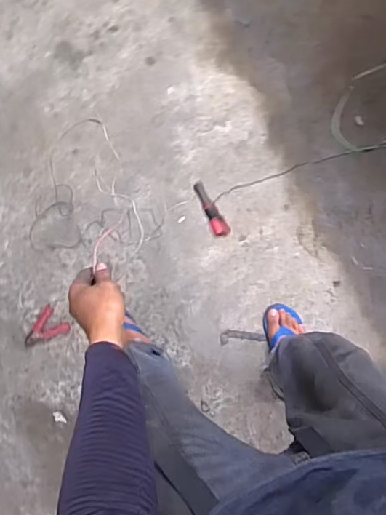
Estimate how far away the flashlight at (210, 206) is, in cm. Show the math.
Endpoints: (196, 181), (224, 236)
True size ≈ 11.8 cm
Size in pixels = √((224 − 196)² + (236 − 181)²) = 62 px
Focal length ≈ 500 px
Depth = focal length × true size ÷ size in pixels = 500 × 11.8 ÷ 62 = 95.2 cm
